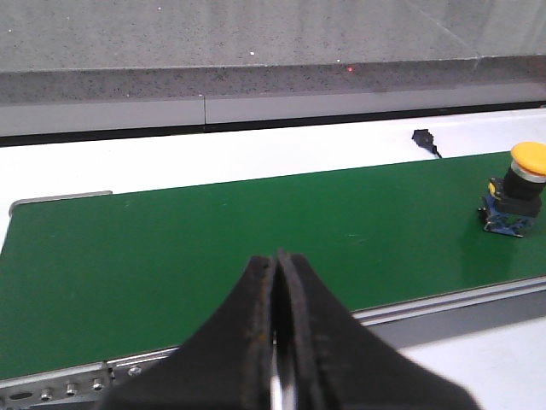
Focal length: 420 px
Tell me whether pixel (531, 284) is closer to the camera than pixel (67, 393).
Nope.
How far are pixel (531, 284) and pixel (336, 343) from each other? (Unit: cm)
Taking depth into account, pixel (531, 284) and pixel (336, 343) are 33.1 cm apart.
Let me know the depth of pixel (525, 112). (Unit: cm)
The camera depth at pixel (525, 112) is 66.3 cm.
